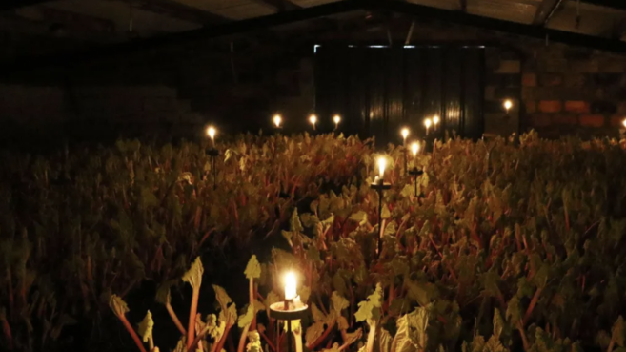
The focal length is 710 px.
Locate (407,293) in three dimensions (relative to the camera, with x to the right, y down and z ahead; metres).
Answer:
(0.37, 0.46, 2.75)

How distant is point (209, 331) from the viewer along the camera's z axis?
2.20 metres

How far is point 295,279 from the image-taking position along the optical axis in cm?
196

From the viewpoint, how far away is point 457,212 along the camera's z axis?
14.3 ft

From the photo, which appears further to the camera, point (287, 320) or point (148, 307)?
point (148, 307)

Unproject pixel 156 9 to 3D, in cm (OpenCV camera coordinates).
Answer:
(-190, -204, 886)

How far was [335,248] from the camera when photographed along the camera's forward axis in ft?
11.4

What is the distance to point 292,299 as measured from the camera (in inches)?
77.4

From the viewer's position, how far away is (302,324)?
8.12 feet

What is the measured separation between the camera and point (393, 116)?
12340mm

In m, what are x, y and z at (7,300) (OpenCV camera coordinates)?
(-1.19, 0.49, 2.88)

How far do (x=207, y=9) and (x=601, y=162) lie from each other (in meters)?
5.44

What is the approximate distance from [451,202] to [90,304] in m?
2.42

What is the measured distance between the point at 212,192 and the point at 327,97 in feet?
26.0

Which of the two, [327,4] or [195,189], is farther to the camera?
[327,4]

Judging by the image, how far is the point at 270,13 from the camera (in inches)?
415

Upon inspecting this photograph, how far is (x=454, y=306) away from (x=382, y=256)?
1.10 metres

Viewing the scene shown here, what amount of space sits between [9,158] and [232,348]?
507cm

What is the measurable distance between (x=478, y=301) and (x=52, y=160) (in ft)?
16.8

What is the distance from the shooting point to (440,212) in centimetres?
399

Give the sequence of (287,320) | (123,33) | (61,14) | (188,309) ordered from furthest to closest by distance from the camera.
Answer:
(123,33)
(61,14)
(188,309)
(287,320)

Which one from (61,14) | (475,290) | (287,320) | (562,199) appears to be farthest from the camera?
(61,14)

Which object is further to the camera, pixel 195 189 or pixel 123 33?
pixel 123 33
